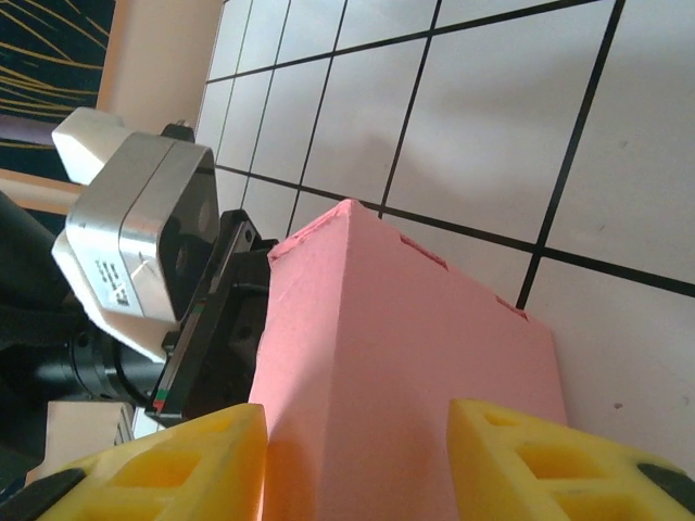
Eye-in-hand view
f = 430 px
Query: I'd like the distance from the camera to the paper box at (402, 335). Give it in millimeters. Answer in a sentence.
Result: I'd estimate 103 mm.
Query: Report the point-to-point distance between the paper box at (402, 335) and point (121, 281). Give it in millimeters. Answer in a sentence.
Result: It comes to 86 mm.
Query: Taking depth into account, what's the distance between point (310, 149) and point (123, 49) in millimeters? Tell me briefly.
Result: Just about 396 mm.
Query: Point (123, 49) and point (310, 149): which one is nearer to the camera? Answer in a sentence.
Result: That would be point (310, 149).
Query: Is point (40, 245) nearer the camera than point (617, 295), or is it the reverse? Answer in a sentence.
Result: Point (617, 295) is closest.
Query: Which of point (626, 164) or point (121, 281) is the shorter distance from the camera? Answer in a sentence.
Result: Pretty sure it's point (121, 281).
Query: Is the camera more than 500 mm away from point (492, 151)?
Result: No
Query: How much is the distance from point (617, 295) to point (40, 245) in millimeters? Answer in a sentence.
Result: My estimate is 219 mm.
